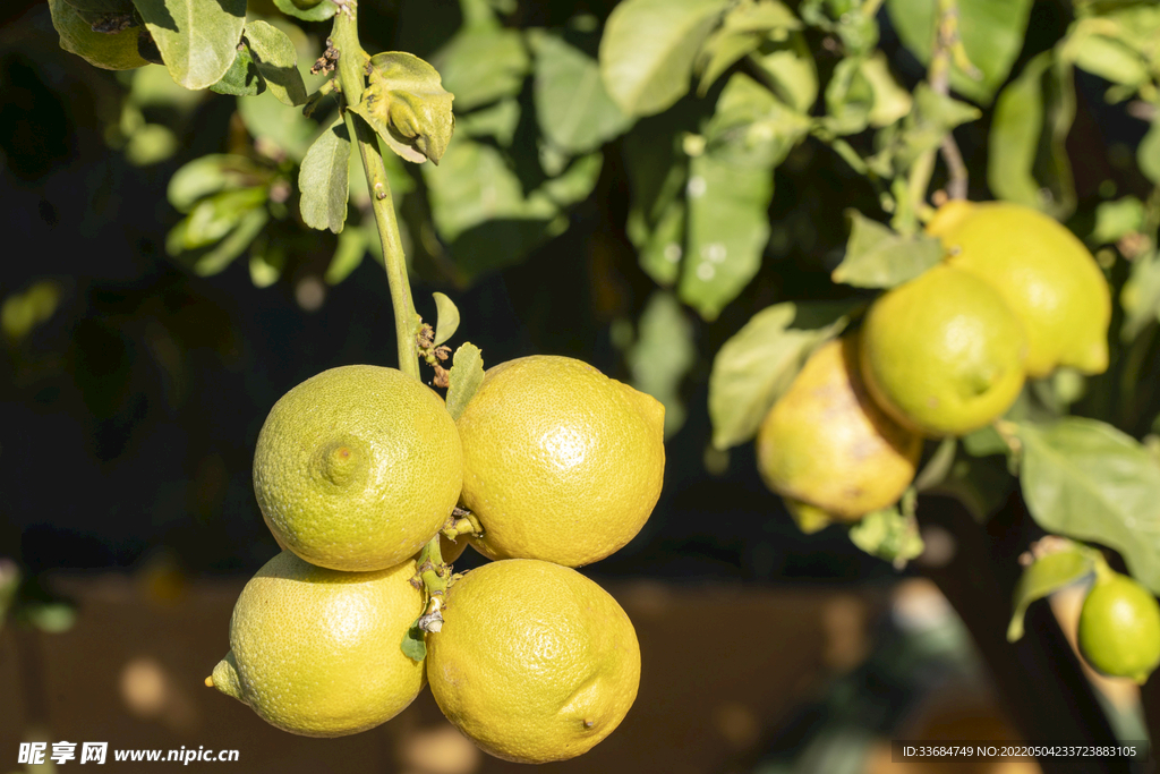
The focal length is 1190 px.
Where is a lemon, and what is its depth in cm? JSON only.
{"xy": [323, 646], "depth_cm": 39.9}
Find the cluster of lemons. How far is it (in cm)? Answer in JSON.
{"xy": [492, 614], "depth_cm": 39.2}
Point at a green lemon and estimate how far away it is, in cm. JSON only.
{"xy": [356, 468], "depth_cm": 37.3}
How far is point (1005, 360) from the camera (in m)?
0.597
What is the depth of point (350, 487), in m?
0.374
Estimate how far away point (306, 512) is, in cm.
37.6
